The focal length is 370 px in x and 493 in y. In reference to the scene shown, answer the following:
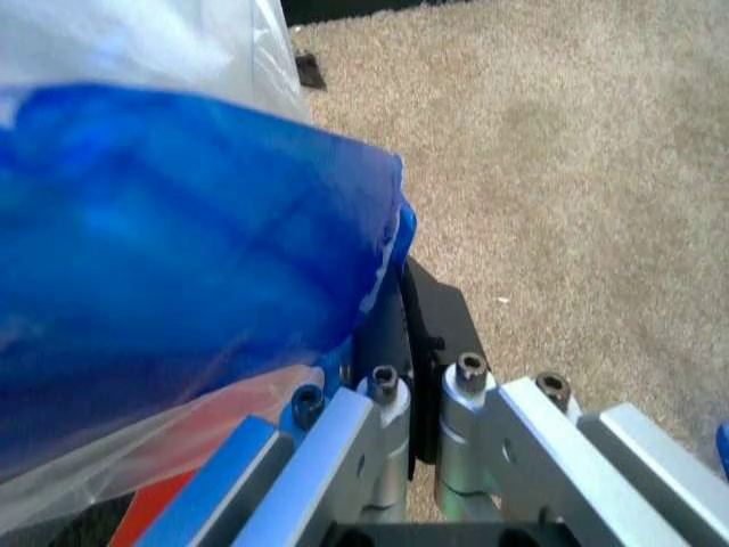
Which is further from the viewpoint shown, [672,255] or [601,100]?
[601,100]

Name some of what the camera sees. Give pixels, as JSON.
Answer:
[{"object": "blue film", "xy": [194, 228]}]

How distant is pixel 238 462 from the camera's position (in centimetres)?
6.9

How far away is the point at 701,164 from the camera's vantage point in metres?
0.35

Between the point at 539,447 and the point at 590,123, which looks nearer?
the point at 539,447

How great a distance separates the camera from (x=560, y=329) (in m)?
0.29

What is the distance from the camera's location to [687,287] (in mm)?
300

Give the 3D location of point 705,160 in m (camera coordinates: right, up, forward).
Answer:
(0.332, 0.085, 0.349)

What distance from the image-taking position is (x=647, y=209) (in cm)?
33.1

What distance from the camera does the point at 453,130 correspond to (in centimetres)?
37.5

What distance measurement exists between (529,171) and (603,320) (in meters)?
0.12

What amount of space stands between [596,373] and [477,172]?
165 millimetres

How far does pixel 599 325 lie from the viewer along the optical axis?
11.44 inches

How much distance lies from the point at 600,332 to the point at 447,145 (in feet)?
0.61

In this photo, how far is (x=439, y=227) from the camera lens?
1.098 feet

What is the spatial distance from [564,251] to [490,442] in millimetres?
282

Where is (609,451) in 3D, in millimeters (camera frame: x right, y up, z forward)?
(48, -25, 70)

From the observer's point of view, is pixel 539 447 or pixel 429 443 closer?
pixel 539 447
